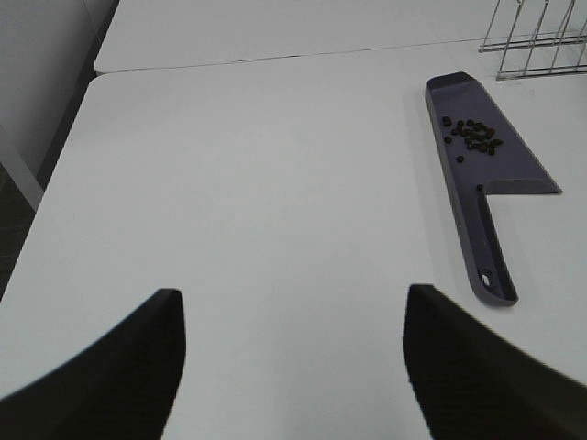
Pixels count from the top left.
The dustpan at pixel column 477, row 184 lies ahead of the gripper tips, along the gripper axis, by 350 mm.
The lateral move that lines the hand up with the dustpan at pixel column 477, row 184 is 201 mm right.
